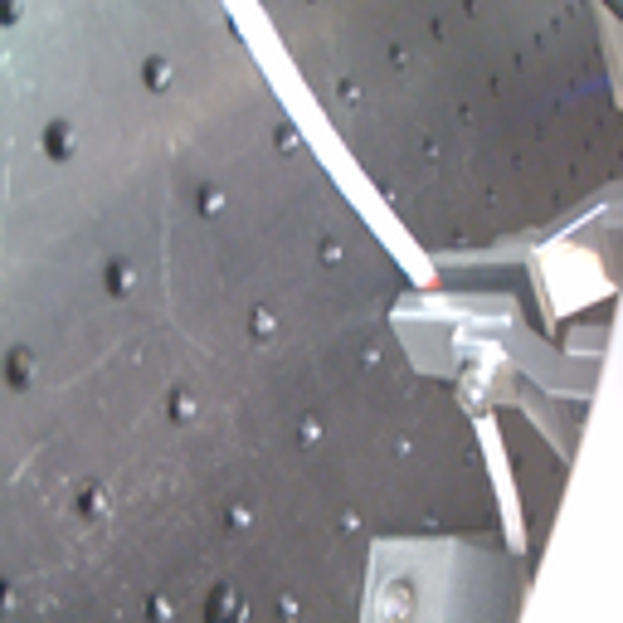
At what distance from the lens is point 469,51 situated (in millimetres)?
168

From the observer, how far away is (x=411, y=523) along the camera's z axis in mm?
147

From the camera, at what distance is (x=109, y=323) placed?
9.7 cm

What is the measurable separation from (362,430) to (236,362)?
0.041 metres

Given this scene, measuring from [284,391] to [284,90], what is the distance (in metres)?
0.054

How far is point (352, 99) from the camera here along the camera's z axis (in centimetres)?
13.6

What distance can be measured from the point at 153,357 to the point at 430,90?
10.7 cm

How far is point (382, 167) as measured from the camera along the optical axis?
141mm

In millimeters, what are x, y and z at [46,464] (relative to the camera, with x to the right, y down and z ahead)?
(-50, 22, 88)

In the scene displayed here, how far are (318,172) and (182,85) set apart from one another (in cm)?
3.9

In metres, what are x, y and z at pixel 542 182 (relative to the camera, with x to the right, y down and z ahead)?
(0.099, -0.040, 0.197)

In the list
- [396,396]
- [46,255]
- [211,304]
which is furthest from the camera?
[396,396]

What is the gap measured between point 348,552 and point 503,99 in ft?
0.446

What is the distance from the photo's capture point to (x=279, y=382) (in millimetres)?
120

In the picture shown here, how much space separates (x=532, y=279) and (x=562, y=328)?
0.355ft

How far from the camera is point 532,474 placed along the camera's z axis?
7.48 inches

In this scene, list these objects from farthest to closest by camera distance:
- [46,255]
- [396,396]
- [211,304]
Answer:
[396,396] > [211,304] > [46,255]

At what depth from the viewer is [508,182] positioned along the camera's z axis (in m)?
0.180

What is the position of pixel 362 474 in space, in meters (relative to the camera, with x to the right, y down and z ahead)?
(0.015, 0.033, 0.135)

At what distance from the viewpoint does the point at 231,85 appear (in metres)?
0.113

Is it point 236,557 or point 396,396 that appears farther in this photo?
point 396,396

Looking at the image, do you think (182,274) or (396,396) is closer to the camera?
(182,274)

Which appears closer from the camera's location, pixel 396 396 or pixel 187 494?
pixel 187 494
